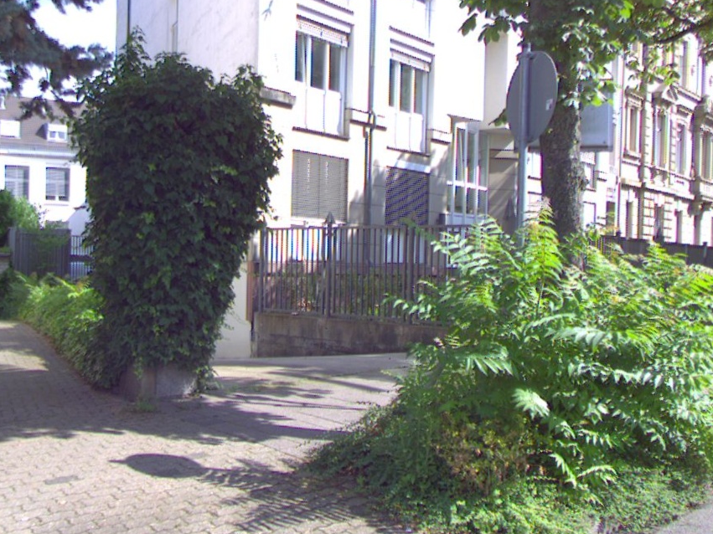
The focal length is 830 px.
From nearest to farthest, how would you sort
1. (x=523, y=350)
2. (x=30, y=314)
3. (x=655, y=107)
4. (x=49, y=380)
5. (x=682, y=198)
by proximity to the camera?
(x=523, y=350)
(x=49, y=380)
(x=30, y=314)
(x=655, y=107)
(x=682, y=198)

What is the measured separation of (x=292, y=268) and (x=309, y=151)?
3.33 meters

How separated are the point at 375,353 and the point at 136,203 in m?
7.14

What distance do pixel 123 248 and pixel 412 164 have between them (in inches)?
630

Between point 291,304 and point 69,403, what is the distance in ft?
33.1

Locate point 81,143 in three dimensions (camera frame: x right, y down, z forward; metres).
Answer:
(-2.55, -1.12, 7.46)

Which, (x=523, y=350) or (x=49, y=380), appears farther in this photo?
(x=49, y=380)

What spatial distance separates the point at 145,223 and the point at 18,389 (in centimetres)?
229

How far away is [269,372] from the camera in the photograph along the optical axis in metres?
10.2

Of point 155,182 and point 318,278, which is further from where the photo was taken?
point 318,278

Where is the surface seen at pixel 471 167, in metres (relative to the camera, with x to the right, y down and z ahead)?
(3.68, -3.16, 28.70)

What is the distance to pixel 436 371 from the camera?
578cm

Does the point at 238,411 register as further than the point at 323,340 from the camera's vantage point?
No

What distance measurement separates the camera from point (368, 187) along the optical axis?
69.2ft

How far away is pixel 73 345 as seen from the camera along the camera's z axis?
1012 centimetres

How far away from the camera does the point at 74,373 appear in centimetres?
928

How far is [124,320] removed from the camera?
25.0 ft

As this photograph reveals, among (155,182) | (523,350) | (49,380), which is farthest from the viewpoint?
(49,380)

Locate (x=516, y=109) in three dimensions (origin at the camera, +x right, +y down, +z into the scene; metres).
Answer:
(1.09, -1.06, 6.14)

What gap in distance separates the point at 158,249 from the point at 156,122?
43.0 inches

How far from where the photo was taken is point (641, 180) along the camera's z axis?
36.5m

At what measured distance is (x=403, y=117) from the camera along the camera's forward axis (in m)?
22.7

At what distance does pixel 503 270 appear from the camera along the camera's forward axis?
5.62m
